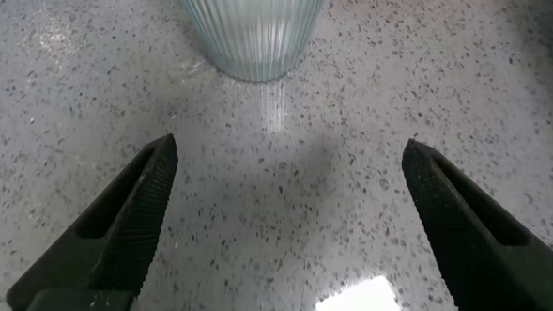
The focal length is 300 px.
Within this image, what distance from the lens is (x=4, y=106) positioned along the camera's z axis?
0.639 feet

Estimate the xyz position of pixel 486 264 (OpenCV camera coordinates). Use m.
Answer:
(0.051, 0.027, 0.076)

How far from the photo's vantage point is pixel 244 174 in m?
0.190

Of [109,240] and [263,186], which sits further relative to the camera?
[263,186]

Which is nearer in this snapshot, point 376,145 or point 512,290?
point 512,290

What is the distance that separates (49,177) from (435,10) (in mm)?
281

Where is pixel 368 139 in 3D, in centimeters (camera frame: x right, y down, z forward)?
(5.8, -1.0, 19.6)

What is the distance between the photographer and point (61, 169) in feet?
0.613

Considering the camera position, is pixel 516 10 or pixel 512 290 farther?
pixel 516 10

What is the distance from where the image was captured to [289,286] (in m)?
0.177

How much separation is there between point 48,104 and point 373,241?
0.228m

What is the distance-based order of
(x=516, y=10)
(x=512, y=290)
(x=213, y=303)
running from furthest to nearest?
(x=516, y=10) > (x=213, y=303) > (x=512, y=290)

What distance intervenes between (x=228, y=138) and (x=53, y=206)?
11.8cm

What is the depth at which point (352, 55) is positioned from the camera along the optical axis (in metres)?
0.207

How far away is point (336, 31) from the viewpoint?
8.30 inches

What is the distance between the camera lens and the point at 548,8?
0.218 meters

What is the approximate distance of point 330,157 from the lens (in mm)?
193

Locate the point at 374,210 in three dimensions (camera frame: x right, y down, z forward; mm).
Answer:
(59, 34, 188)

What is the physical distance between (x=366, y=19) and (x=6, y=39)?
9.97 inches

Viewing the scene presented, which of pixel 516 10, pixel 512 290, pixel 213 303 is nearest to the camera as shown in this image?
pixel 512 290

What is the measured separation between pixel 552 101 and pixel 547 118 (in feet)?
0.043

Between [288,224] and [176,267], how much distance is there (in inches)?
2.83

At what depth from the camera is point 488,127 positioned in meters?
0.200
